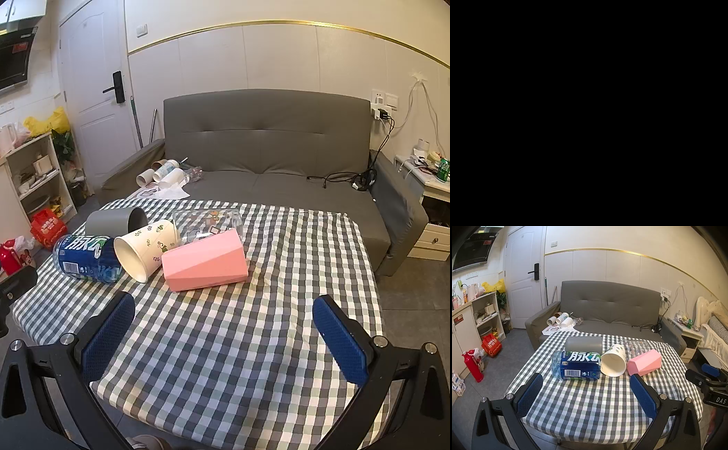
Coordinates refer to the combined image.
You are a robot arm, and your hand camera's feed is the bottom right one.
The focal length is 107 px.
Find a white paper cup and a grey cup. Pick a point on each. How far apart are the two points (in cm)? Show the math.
White paper cup: pixel (613, 362), depth ≈ 26.6 cm
Grey cup: pixel (584, 345), depth ≈ 28.4 cm
Gap across the image ≈ 8.8 cm
Depth gap = 28.4 - 26.6 = 1.8 cm
Distance = √(gap across the image² + depth gap²) = √(8.8² + 1.8²) = 9.0 cm
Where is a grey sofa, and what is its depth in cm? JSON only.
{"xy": [607, 309], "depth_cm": 108.9}
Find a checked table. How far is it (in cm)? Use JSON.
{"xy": [590, 398], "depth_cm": 21.5}
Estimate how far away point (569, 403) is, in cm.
20.1
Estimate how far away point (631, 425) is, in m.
0.152
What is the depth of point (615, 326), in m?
1.043
